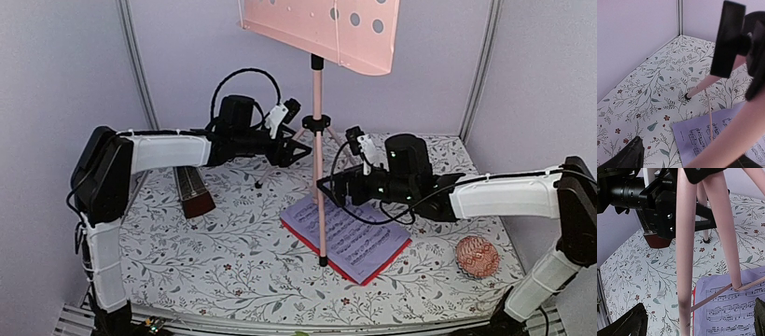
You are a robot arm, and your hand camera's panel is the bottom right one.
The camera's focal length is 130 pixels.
1. Checking: how far is the pink leg at (x=684, y=269) from my camera right now?
I'd say 0.099m.
2. Would you say the pink leg at (x=684, y=269) is left or right of the gripper?
Left, no doubt.
